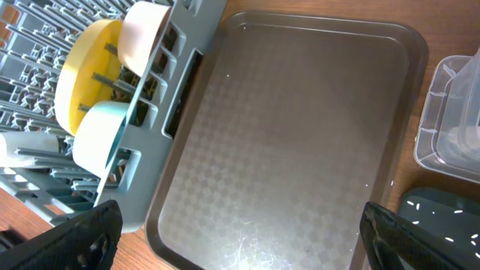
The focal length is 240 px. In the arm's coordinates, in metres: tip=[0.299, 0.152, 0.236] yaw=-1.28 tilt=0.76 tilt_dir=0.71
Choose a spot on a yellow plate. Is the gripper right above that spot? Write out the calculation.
Yellow plate: pixel (91, 60)
Going straight down, the gripper lands at: (305, 205)
Gap right in the picture: about -0.242 m
Gap up in the picture: about 0.177 m
Picture right, in the arm's axes = (cos(yaw), sin(yaw)) = (cos(-1.28), sin(-1.28)) = (0.287, -0.958)
Picture up, in the arm's axes = (-sin(yaw), cos(yaw)) = (0.958, 0.287)
Move = gap right * picture right + gap up * picture up = -0.242 * (0.287, -0.958) + 0.177 * (0.958, 0.287) = (0.100, 0.283) m
New position = tip + move = (0.299, 0.152) + (0.100, 0.283) = (0.399, 0.435) m
Length of the move = sqrt(0.100^2 + 0.283^2) = 0.300 m
Lined up (within 0.02 m)? 0.300 >= 0.02, so no
